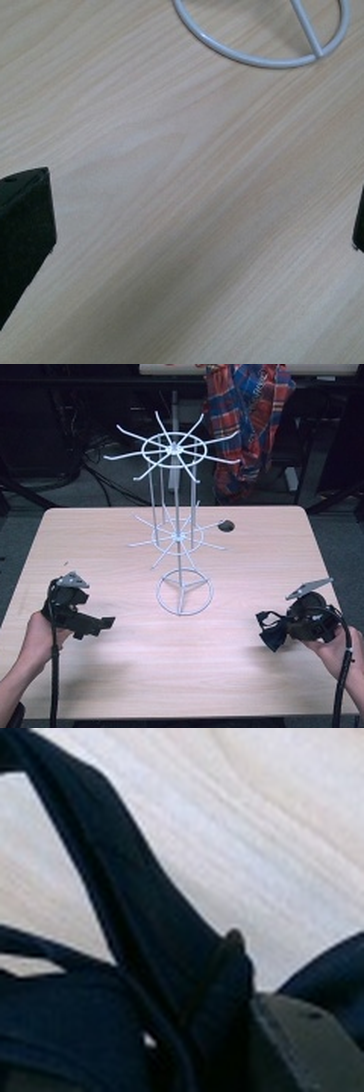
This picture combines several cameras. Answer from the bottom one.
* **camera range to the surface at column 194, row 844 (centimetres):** 19.1
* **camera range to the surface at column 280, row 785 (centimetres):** 19.9
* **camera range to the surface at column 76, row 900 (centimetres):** 18.3
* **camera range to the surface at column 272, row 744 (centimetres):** 20.1
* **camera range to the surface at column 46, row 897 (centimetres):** 18.2
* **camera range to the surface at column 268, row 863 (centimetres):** 19.2
